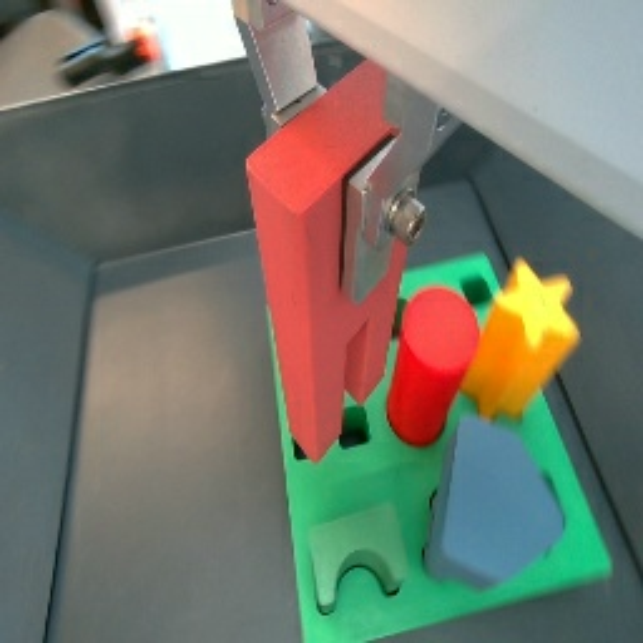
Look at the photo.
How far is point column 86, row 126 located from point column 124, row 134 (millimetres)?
36 mm
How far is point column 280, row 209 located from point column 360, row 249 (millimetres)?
30 mm
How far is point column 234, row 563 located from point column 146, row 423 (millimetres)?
142 mm
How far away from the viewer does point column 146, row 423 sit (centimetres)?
39.9 cm
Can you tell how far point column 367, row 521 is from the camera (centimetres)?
25.8 cm
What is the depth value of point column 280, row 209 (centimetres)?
11.6 cm
